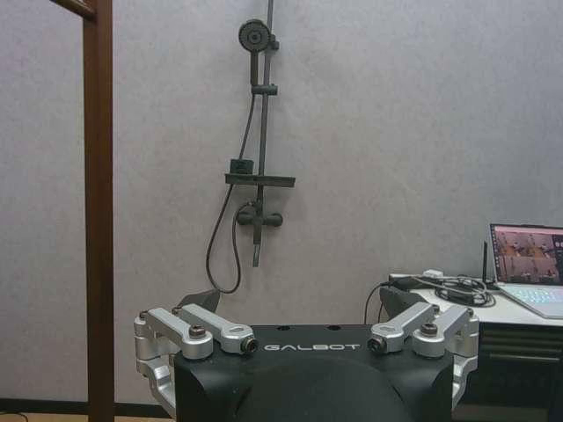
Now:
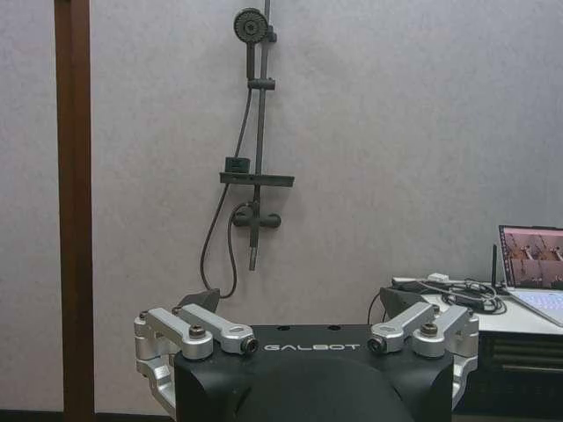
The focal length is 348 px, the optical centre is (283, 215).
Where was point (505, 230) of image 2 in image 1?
[496, 228]
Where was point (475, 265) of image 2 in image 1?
[467, 261]
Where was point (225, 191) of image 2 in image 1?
[230, 191]
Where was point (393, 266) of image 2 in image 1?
[390, 263]
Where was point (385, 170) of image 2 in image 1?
[382, 172]
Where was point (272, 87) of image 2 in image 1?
[274, 92]
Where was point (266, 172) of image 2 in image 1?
[269, 173]
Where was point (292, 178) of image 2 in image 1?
[293, 179]
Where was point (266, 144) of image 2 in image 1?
[269, 147]
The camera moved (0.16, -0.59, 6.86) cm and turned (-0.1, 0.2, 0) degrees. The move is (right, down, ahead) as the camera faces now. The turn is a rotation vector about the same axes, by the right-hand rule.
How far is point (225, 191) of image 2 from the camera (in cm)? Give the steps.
In image 1: (230, 191)
Lens distortion: small
Corrected for the turn = (230, 191) rotated by (0.1, -0.2, 0) degrees = (229, 190)
Disparity in x = 229 - 225 = 4 px, too small to triangulate
Depth by eye ≈ 136.6 cm
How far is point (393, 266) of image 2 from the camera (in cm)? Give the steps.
In image 1: (390, 263)
Lens distortion: small
Corrected for the turn = (390, 263) rotated by (0.1, -0.2, 0) degrees = (389, 262)
Disparity in x = 389 - 393 = -4 px, too small to triangulate
Depth by eye ≈ 141.9 cm
